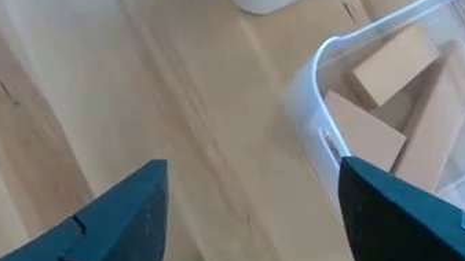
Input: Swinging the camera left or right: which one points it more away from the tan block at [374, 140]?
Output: left
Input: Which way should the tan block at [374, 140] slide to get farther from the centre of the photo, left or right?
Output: right
